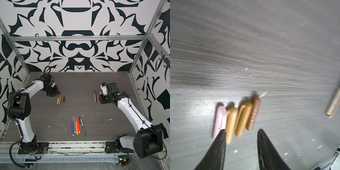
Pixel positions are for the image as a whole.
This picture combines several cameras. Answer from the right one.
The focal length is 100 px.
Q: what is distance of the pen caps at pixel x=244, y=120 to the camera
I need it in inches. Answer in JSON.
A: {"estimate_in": 6}
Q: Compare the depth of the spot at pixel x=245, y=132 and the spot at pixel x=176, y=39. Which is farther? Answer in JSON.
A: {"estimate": "spot at pixel x=245, y=132"}
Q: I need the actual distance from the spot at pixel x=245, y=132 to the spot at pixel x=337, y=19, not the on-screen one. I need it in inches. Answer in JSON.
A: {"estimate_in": 10}
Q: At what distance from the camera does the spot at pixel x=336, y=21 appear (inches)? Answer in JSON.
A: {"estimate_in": 8}
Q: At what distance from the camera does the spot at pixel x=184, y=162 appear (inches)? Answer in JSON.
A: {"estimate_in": 5}
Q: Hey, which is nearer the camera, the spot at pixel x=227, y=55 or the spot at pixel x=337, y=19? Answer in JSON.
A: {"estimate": "spot at pixel x=227, y=55"}
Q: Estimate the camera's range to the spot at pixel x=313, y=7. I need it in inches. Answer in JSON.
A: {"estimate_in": 6}
